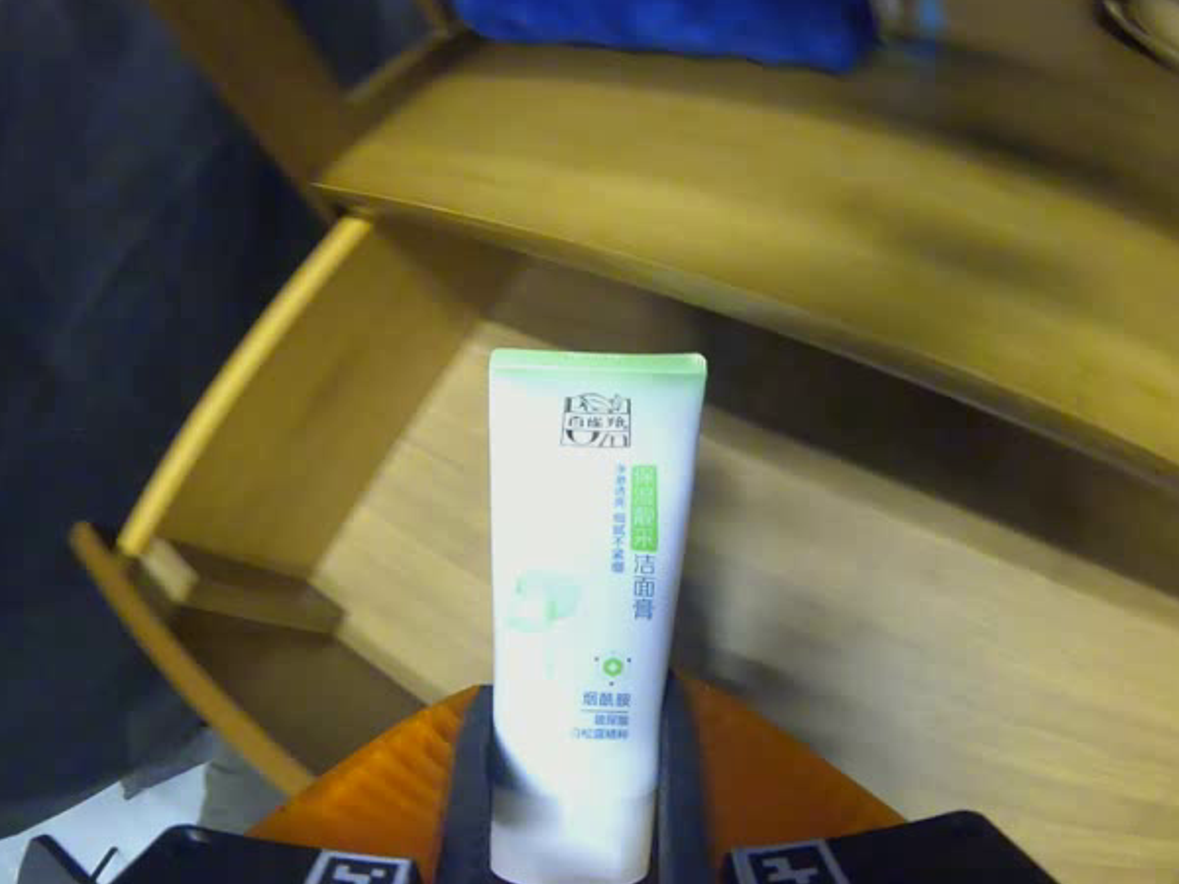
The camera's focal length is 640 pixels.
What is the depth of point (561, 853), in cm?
10.9
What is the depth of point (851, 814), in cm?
7.4
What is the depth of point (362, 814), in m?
0.080
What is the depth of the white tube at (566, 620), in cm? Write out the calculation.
True size ≈ 3.2 cm
Endpoints: (496, 620), (671, 620)
Apparent size = 671 - 496 = 175 px
Depth = focal length * true size / apparent size = 640 * 3.2 / 175 = 11.7 cm
